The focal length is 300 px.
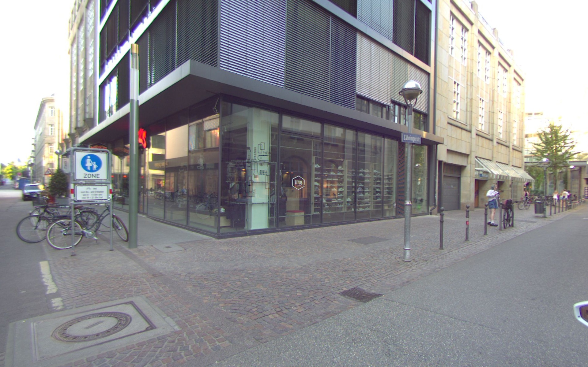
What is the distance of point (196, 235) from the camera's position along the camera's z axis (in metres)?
8.28

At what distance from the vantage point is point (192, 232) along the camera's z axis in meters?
8.69

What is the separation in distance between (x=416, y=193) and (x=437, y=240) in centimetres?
1006

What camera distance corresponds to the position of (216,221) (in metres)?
9.46

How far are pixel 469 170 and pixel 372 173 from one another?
12.3 meters

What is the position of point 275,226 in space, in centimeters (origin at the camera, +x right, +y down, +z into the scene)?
(-66, 123, 947)

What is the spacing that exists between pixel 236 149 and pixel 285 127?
11.0 meters

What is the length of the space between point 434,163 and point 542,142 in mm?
25043

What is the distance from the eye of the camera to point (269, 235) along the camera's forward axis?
28.2 feet

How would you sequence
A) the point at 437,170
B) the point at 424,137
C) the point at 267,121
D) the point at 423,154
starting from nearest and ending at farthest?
the point at 267,121 < the point at 424,137 < the point at 423,154 < the point at 437,170

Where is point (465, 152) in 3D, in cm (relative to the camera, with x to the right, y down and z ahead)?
(1220, -229, 2172)

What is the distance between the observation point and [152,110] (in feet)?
34.8

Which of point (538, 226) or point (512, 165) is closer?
point (538, 226)

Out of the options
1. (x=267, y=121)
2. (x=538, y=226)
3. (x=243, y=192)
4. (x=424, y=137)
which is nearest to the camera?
(x=243, y=192)

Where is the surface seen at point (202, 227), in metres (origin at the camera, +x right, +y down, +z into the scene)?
(-2.69, 1.17, 8.67)

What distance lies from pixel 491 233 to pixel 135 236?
1117cm

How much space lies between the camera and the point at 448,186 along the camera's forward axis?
21175mm

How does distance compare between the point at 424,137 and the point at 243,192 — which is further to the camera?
the point at 424,137

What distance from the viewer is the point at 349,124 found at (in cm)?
1214

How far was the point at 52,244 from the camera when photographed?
6733mm

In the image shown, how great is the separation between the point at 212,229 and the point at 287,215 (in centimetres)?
304

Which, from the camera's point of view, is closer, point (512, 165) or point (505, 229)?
point (505, 229)

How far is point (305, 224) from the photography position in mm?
10402
